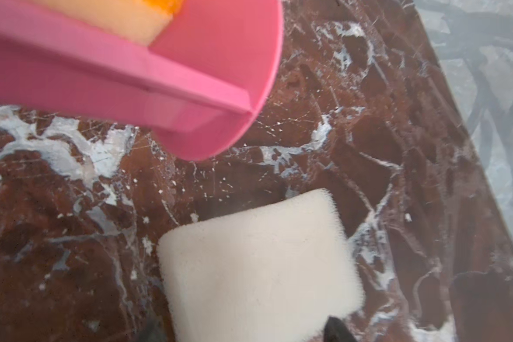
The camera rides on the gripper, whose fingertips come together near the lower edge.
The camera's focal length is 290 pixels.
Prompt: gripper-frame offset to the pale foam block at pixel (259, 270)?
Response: right 9 millimetres / down 25 millimetres / forward 51 millimetres

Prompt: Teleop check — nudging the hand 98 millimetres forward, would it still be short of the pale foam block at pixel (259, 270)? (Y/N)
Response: N

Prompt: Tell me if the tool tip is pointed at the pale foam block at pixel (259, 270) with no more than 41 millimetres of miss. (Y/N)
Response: Y

